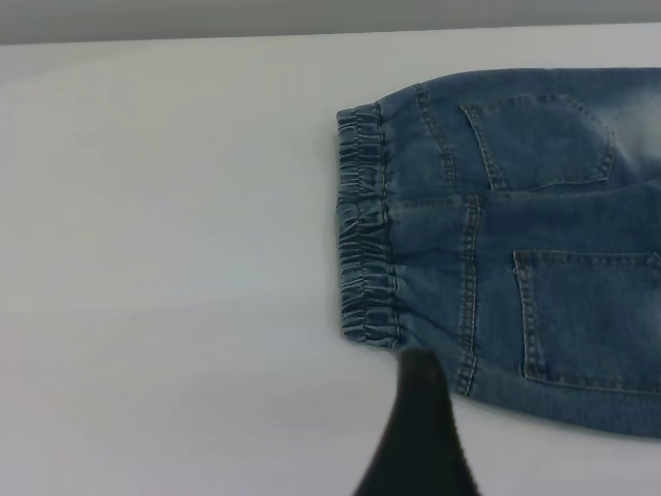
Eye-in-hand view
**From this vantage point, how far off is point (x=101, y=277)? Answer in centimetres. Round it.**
52 cm or so.

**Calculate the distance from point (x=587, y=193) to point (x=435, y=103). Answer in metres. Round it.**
Close to 0.17 m.

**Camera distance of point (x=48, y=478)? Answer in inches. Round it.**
I'd say 17 in.

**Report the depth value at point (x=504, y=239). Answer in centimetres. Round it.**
Roughly 52 cm from the viewpoint.

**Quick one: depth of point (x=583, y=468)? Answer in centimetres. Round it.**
About 43 cm.

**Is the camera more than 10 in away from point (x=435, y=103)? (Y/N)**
Y

